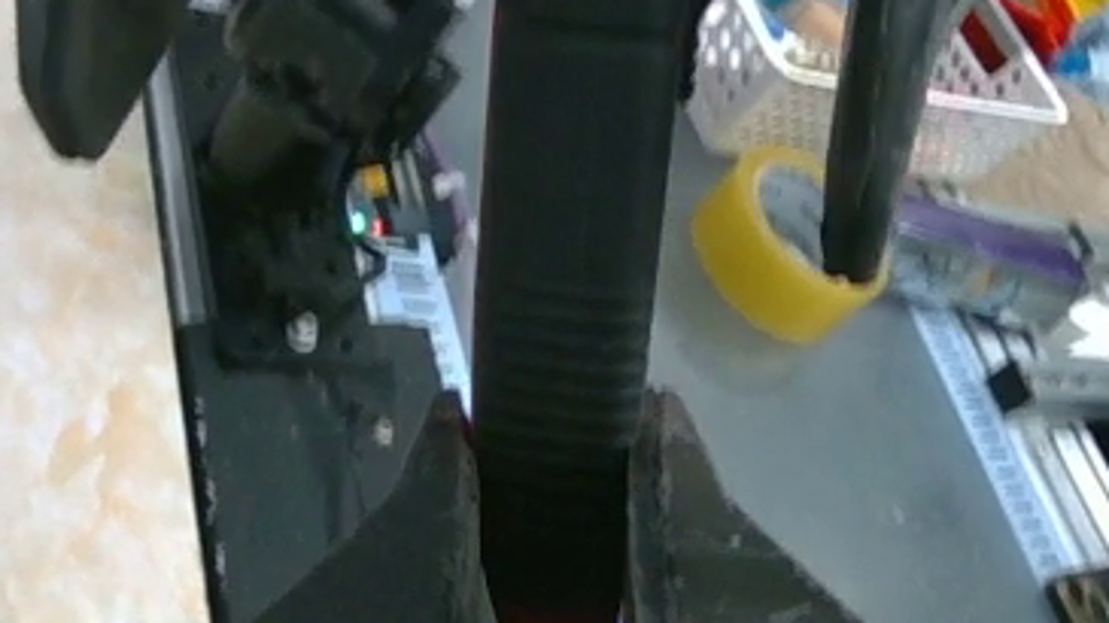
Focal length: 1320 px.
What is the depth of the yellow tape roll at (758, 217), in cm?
72.4
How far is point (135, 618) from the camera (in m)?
0.45
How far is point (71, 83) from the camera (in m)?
0.12
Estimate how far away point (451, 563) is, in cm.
9.4
